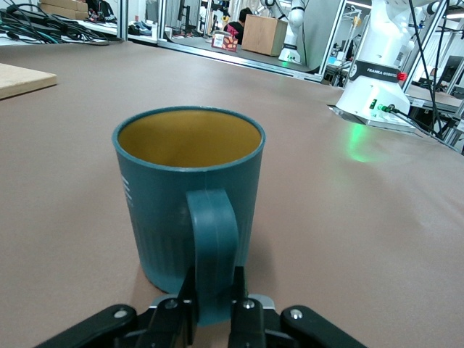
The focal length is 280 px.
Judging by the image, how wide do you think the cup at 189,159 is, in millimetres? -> 65 millimetres.
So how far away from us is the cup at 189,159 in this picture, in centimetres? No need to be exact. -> 18 centimetres.
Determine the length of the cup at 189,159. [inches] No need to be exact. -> 4 inches.
